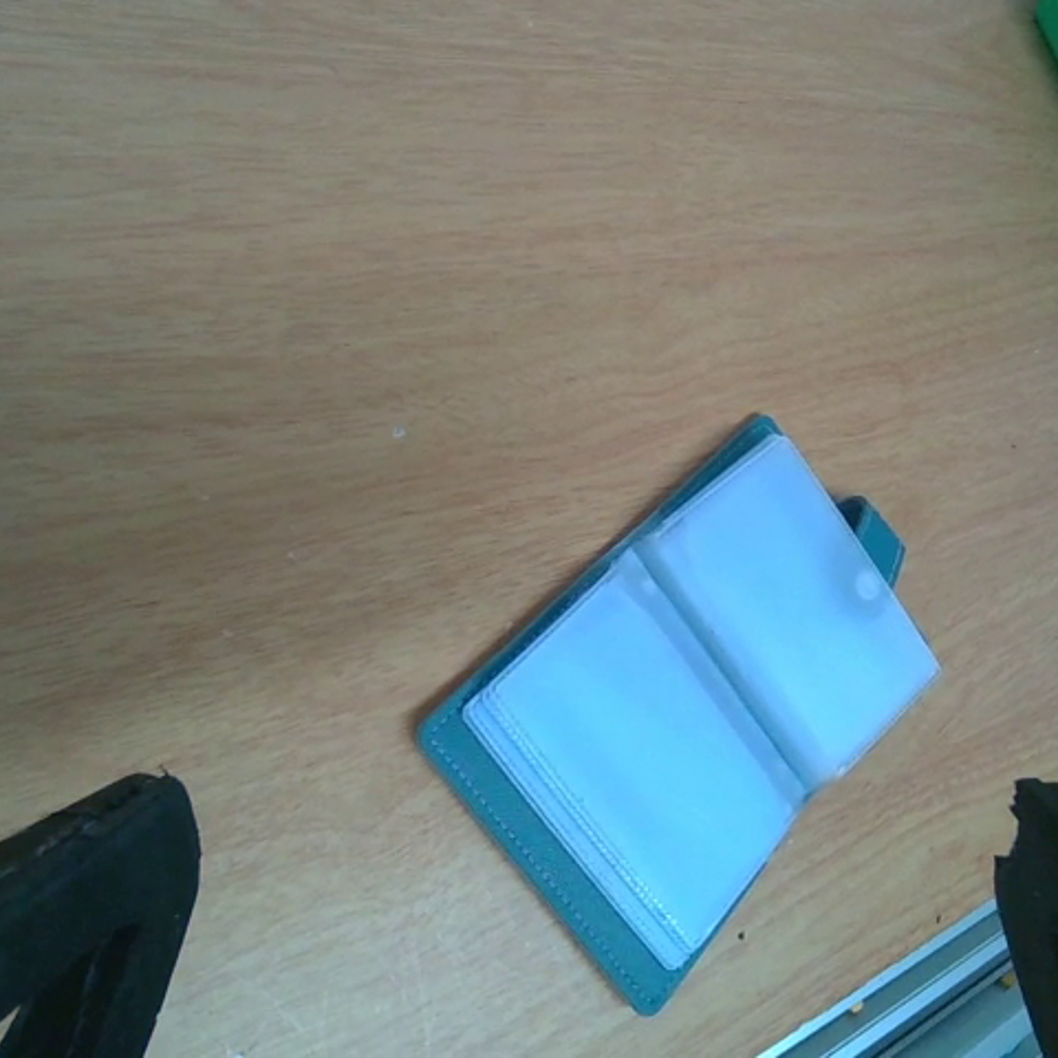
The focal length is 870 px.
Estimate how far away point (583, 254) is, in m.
0.272
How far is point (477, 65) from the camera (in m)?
0.265
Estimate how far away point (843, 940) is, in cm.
27.4
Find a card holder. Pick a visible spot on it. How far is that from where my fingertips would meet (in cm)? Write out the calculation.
Where the fingertips would meet: at (596, 828), depth ≈ 9.5 cm
Card holder: at (638, 748), depth ≈ 23.9 cm
Forward = object depth − fingertip depth = 23.9 − 9.5 = 14.4 cm
Right of the fingertips ≈ 1.3 cm
Down from the fingertips ≈ 2.9 cm
Distance = √(forward² + right² + down²) = √(14.4² + 1.3² + 2.9²) = 14.7 cm
